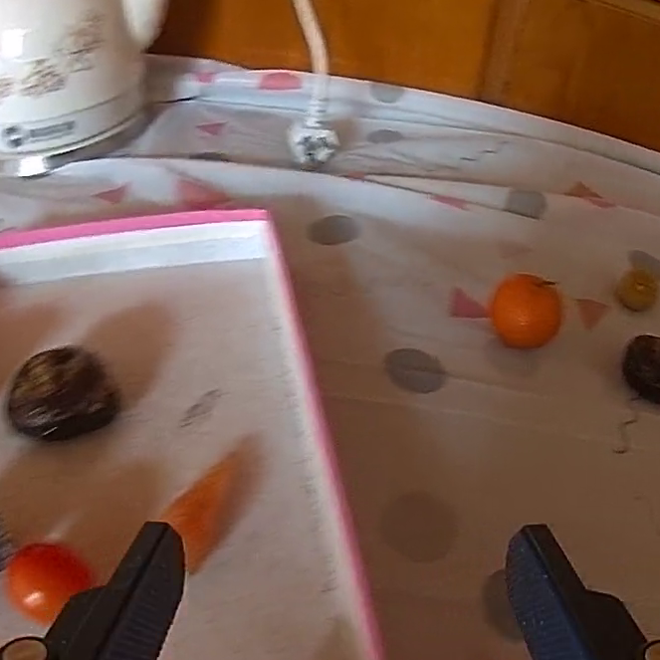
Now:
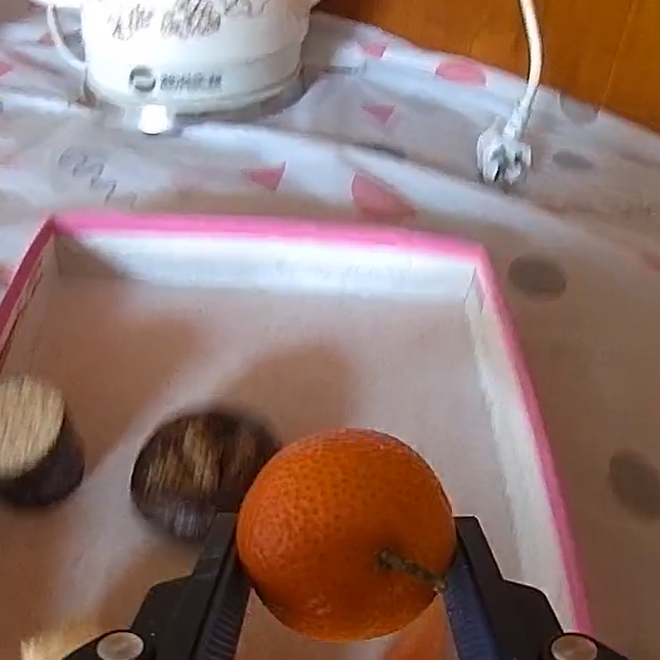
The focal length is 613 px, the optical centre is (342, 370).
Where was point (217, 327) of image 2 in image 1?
[73, 304]
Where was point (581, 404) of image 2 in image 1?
[367, 317]
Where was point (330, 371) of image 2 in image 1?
[155, 320]
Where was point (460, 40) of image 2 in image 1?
[278, 54]
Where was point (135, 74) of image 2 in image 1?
[8, 132]
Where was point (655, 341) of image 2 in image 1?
[447, 263]
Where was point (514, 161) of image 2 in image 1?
[320, 145]
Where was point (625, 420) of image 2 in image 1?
[410, 324]
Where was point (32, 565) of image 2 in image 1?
out of view
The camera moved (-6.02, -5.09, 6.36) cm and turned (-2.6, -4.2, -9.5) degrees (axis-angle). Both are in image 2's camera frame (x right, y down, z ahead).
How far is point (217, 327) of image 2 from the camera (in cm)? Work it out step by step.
Match in image 1: (73, 304)
Lens distortion: too large to triangulate
Depth by eye ≈ 23.7 cm
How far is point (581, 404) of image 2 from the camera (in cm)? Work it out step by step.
Match in image 1: (367, 317)
Lens distortion: too large to triangulate
Depth by eye ≈ 24.5 cm
